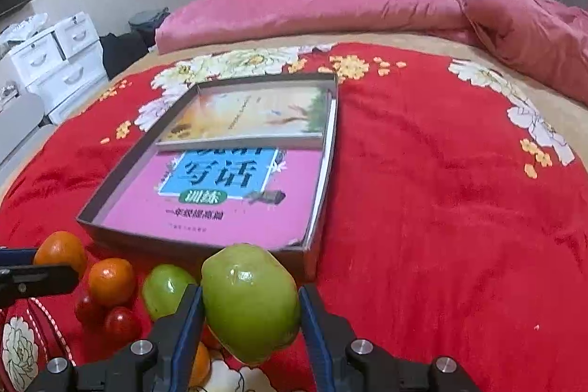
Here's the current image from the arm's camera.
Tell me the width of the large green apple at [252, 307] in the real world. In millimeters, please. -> Just about 37 millimeters.
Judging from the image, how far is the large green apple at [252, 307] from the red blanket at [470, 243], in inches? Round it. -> Just about 7 inches.
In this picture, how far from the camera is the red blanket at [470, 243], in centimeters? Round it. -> Maybe 17 centimeters.
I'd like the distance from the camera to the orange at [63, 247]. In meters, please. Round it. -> 0.16 meters.
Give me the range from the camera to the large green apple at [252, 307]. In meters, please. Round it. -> 0.10 meters or so.
